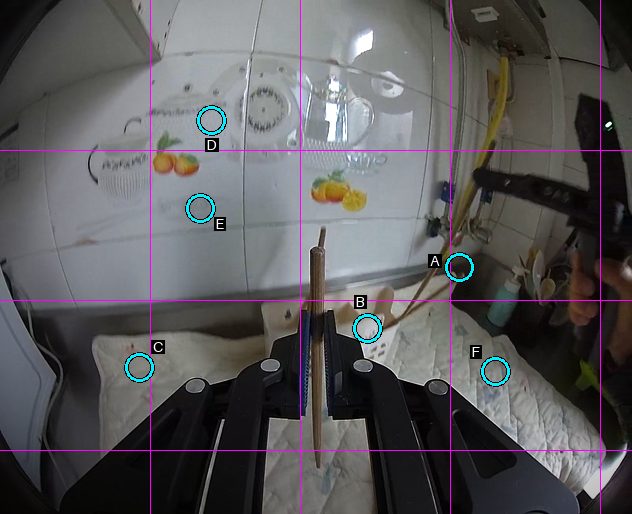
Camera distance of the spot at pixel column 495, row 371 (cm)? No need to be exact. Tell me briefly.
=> 34 centimeters or so.
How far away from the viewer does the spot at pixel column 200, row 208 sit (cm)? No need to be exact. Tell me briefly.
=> Maybe 30 centimeters.
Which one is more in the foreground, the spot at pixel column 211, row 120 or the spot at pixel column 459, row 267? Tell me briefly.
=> the spot at pixel column 211, row 120
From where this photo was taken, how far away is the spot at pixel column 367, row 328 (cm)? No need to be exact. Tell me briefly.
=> Its depth is about 30 centimeters.
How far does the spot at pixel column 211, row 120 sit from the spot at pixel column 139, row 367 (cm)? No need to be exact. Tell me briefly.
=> Just about 39 centimeters.
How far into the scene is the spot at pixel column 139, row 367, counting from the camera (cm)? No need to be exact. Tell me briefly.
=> The camera is 29 centimeters from the spot at pixel column 139, row 367.
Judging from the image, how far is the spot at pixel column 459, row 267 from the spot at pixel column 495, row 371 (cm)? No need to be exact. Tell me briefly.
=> Straight line: 29 centimeters.
